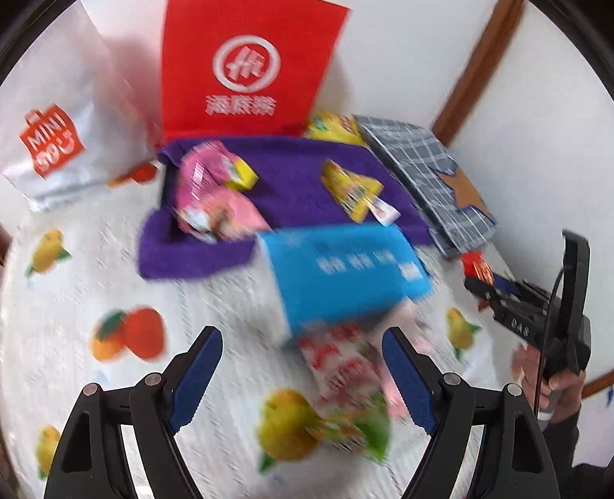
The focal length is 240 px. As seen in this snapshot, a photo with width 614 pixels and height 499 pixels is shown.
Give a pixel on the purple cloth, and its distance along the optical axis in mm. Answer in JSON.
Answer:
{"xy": [291, 177], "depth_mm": 345}

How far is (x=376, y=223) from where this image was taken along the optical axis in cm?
32.6

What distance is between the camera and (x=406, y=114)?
53.6 cm

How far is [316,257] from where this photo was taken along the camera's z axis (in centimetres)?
19.3

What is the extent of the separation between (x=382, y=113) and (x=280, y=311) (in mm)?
561

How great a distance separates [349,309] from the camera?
0.177 m

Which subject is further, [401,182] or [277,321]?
[401,182]

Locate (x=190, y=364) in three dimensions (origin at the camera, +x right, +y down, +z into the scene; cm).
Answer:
(-4.4, 4.2, 7.5)

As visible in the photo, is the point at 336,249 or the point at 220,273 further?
the point at 220,273

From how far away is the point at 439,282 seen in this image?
0.305m

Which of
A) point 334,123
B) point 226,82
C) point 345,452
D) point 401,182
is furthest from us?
point 334,123

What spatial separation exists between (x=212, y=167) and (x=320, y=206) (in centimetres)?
15.0

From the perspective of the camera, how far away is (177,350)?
0.172m

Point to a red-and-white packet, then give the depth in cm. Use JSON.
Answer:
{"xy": [346, 370], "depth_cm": 17.6}

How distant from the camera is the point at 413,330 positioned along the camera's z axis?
19.5cm

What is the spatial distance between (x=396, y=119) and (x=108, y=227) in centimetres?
65.7

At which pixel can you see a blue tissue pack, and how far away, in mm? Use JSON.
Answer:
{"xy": [346, 268], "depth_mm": 196}

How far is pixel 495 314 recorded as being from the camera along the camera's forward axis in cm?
17.0

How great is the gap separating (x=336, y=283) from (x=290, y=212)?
0.471ft

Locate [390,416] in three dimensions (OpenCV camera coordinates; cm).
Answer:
(7.8, 15.2, 17.4)
